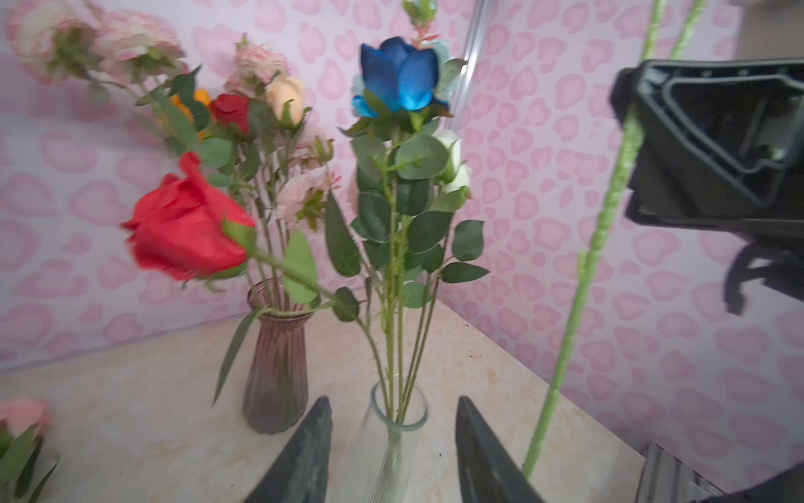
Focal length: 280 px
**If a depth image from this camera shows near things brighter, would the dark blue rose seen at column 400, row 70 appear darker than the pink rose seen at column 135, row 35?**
no

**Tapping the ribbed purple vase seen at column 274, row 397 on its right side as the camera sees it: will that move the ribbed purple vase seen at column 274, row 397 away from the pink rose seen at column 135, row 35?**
no

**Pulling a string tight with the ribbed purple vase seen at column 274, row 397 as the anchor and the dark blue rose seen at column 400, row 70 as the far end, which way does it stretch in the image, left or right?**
right

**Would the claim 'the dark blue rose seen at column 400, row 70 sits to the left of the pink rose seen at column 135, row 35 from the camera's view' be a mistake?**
yes

